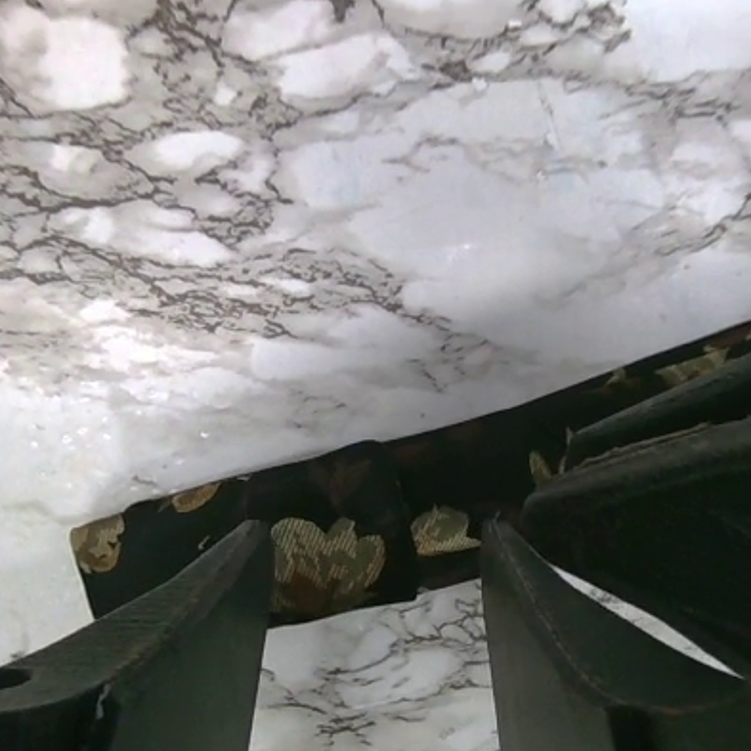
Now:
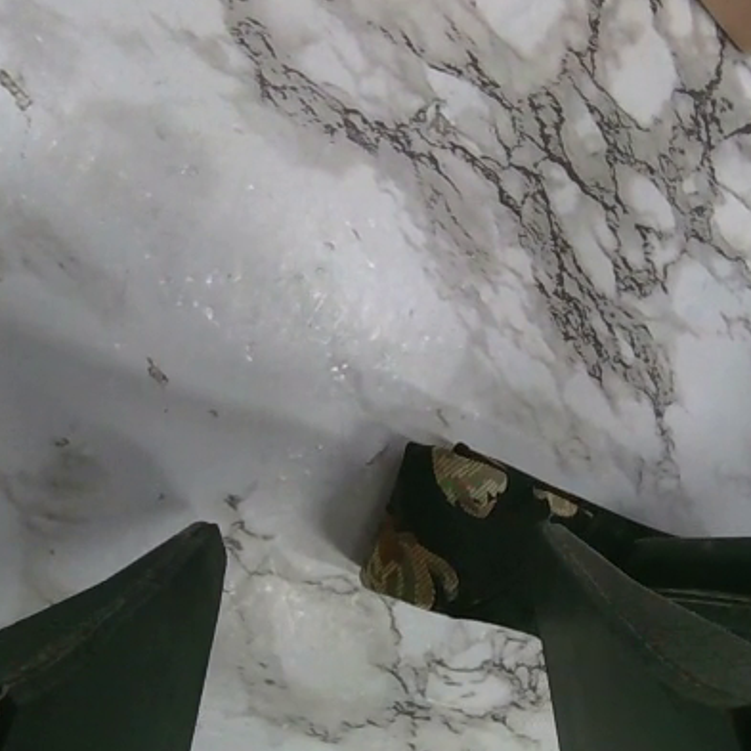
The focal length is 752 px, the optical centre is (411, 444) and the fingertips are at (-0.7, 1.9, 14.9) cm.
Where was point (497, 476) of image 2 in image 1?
[111, 522]
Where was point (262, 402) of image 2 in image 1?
out of view
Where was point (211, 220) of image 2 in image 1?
out of view
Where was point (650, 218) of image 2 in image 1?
[208, 161]
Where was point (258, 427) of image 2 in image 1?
out of view
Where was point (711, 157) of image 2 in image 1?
[227, 49]
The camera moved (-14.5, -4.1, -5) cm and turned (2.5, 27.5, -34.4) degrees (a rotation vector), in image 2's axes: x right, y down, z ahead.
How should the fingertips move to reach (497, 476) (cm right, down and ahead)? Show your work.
Same point in image 1: (111, 522)
Lens distortion: small
Without the rotation = (111, 522) rotated by (-2.5, -27.5, 34.4) degrees = (-432, 195)
Disparity in x = -432 − 497 = -929 px
Pixels from centre = -432 − 411 = -843 px
Depth = (focal length × move right − pixels from centre × move ahead) ÷ disparity = (752 × (-14.5) − (-843) × (-5)) ÷ (-929) = (-10904 − 4215) ÷ (-929) = -15119 ÷ (-929) = 16.3 cm
Right of the camera = (x − centre x) × depth ÷ focal length = (497 − 411) × 16.3 ÷ 752 = 1.9 cm
Down from the camera = (y − centre y) × depth ÷ focal length = (476 − 444) × 16.3 ÷ 752 = 0.7 cm
Offset = (right, down, depth) − fingertips = (1.9, 0.7, 16.3) − (-0.7, 1.9, 14.9) = (2.6, -1.2, 1.4) cm
Between the fingers? no
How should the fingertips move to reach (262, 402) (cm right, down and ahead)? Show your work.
Same point in image 1: out of view, so can't triangulate
Depth ≈ 16.3 cm
Right of the camera = (x − centre x) × depth ÷ focal length = (262 − 411) × 16.3 ÷ 752 = -3.2 cm
Down from the camera = (y − centre y) × depth ÷ focal length = (402 − 444) × 16.3 ÷ 752 = -0.9 cm
Offset = (right, down, depth) − fingertips = (-3.2, -0.9, 16.3) − (-0.7, 1.9, 14.9) = (-2.5, -2.8, 1.4) cm
Between the fingers? no
